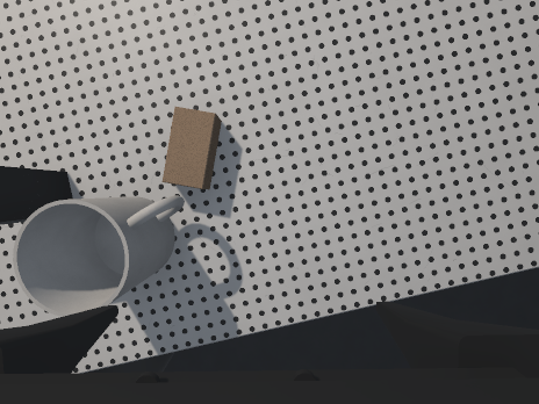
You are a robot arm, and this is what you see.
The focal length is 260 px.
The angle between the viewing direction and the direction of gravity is 3°.
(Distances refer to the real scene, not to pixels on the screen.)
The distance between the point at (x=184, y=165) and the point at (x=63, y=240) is 5.0 inches.
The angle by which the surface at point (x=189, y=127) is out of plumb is 90°.
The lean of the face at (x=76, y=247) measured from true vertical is 0°.
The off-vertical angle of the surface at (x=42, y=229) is 0°.
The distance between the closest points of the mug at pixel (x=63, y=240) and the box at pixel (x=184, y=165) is 0.5 inches.
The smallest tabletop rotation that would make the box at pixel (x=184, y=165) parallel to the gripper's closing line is 79°.
